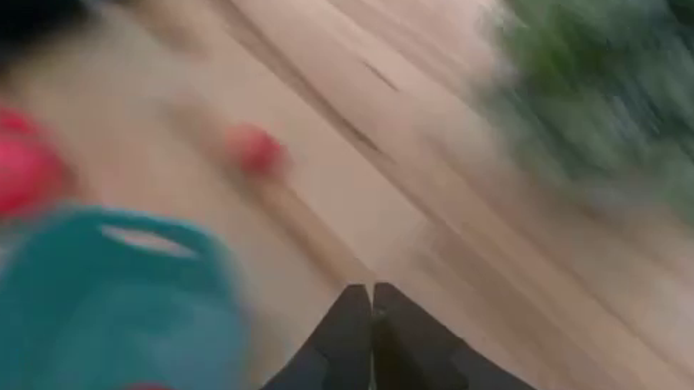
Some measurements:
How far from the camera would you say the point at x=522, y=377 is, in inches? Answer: about 7.8 in
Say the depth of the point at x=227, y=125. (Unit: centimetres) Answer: about 29.1 cm
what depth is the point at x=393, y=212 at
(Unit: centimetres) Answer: about 24.8 cm
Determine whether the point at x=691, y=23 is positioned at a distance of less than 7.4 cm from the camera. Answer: no
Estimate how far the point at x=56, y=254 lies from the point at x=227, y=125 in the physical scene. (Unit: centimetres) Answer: about 12.8 cm
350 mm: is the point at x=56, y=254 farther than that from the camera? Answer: no
